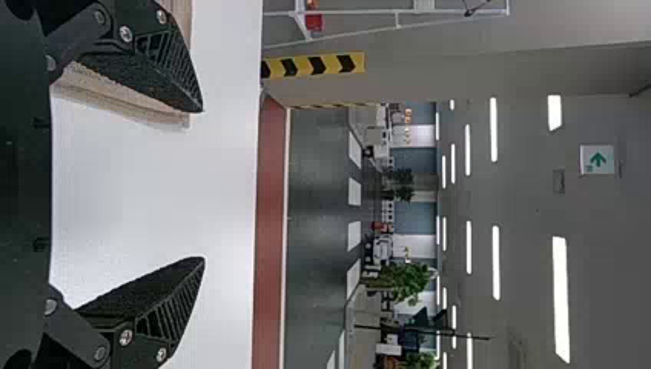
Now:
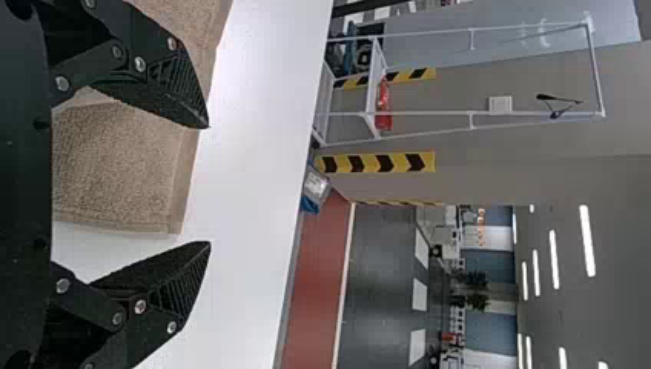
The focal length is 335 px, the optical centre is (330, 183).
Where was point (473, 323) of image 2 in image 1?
[401, 212]
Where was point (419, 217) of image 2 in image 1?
[352, 120]
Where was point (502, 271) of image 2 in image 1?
[426, 165]
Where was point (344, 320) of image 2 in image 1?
[289, 217]
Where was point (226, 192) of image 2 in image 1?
[209, 85]
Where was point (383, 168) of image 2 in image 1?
[315, 71]
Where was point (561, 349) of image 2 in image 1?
[468, 222]
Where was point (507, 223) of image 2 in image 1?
[431, 122]
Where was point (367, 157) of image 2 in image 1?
[300, 60]
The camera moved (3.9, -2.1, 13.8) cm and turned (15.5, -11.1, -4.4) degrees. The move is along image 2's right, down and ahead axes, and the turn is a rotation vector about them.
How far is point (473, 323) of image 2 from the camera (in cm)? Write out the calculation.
In image 1: (401, 212)
Lens distortion: small
With the camera's turn undone = (401, 212) rotated by (-15.5, 11.1, 4.4) degrees = (474, 322)
Shift in x = 474 − 473 = 1 px, too small to triangulate
Depth ≈ 1369.0 cm
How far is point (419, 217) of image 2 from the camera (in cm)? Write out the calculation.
In image 1: (352, 120)
Lens distortion: small
With the camera's turn undone = (352, 120) rotated by (-15.5, 11.1, 4.4) degrees = (420, 216)
Shift in x = 420 − 419 = 1 px, too small to triangulate
Depth ≈ 648.1 cm
